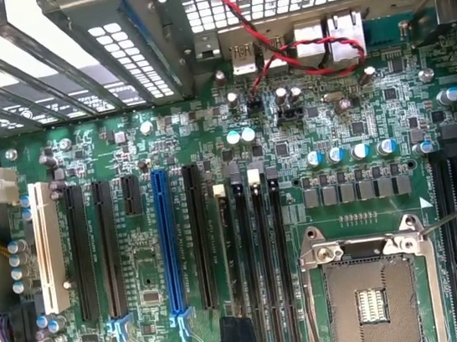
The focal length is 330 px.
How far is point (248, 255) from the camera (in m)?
0.204
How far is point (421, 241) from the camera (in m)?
0.189
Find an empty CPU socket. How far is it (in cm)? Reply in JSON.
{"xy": [373, 303], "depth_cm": 19.5}
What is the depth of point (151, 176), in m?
0.209
